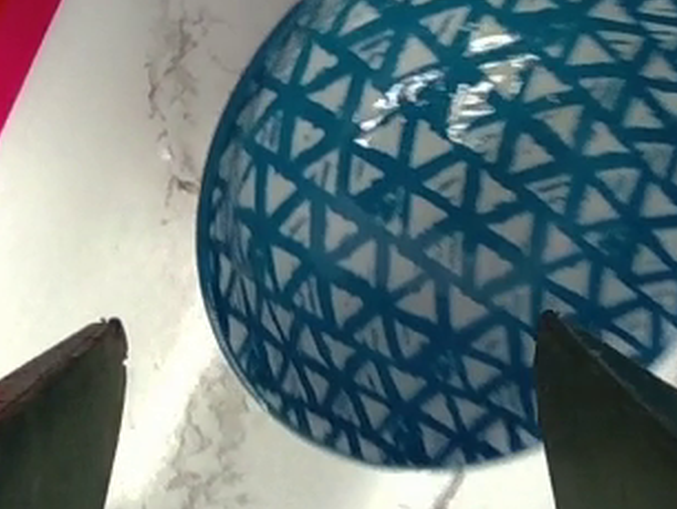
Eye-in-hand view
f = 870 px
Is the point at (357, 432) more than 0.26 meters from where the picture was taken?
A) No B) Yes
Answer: A)
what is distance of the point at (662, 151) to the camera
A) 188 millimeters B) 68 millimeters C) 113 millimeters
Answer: A)
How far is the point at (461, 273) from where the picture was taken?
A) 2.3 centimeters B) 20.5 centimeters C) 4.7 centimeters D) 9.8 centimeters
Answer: B)
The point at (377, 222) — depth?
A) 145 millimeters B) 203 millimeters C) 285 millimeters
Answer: B)
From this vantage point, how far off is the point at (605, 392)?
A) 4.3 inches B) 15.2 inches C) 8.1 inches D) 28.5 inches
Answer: A)
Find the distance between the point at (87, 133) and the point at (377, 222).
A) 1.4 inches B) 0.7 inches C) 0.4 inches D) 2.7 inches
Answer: D)
